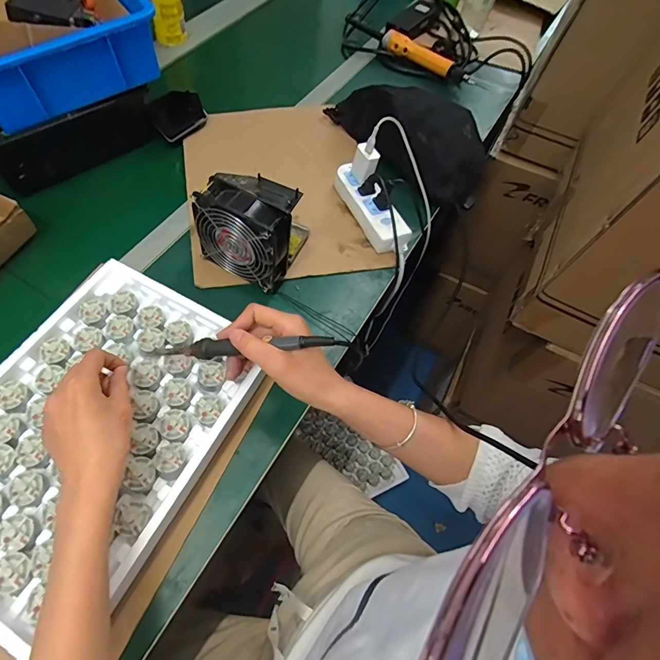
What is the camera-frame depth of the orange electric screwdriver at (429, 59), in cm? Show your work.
Edges: (383, 36), (466, 78)
Real size across the line of sight: about 19.5 cm
Size in pixels = sqrt((466 - 383)^2 + (78 - 36)^2) = 93 px
Focal length: about 400 px
Distance from the camera = focal length * real size / size in pixels = 400 * 19.5 / 93 = 83.9 cm
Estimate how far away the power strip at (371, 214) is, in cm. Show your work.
Edges: (342, 164), (404, 250)
Real size across the line of sight: about 16.4 cm
Size in pixels = sqrt((404 - 342)^2 + (250 - 164)^2) = 106 px
Distance from the camera = focal length * real size / size in pixels = 400 * 16.4 / 106 = 61.9 cm
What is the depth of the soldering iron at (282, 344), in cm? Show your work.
Edges: (158, 349), (351, 346)
Real size across the line of sight: about 19.3 cm
Size in pixels = sqrt((351 - 158)^2 + (349 - 346)^2) = 193 px
Distance from the camera = focal length * real size / size in pixels = 400 * 19.3 / 193 = 40.0 cm
